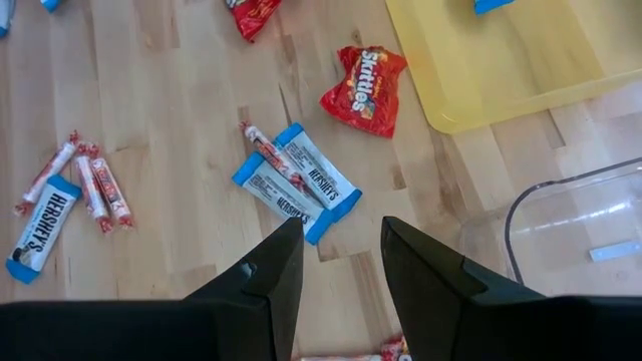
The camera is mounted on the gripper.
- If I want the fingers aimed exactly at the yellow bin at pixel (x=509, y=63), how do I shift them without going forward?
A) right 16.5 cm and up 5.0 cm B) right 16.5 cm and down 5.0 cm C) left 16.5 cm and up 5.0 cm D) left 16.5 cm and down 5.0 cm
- A) right 16.5 cm and up 5.0 cm
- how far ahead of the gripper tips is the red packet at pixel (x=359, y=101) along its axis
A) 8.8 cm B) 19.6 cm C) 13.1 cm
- B) 19.6 cm
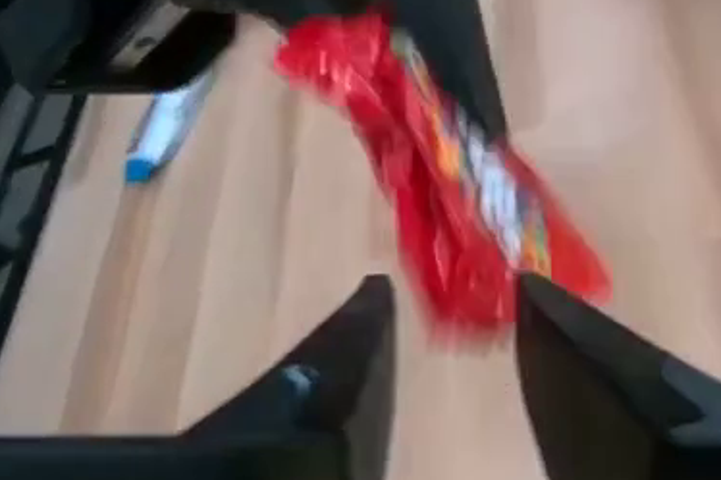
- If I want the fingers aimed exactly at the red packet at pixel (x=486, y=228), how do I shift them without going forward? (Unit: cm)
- right 0.5 cm and up 0.8 cm
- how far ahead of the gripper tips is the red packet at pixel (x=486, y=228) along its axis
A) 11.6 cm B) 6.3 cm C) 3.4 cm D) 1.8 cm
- D) 1.8 cm
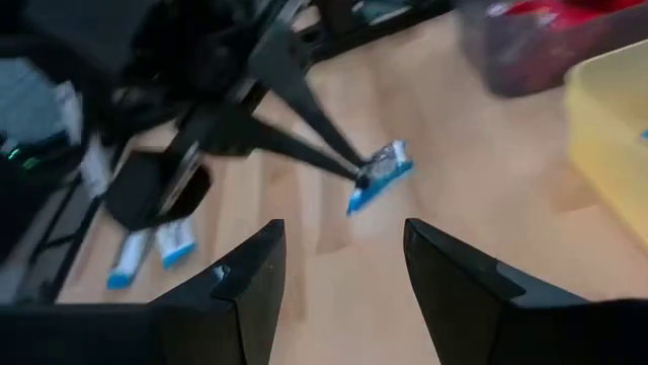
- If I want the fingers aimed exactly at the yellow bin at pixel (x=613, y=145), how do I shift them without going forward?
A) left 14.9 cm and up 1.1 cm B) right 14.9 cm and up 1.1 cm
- B) right 14.9 cm and up 1.1 cm
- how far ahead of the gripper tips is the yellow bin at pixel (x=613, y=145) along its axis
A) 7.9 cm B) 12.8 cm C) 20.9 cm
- A) 7.9 cm
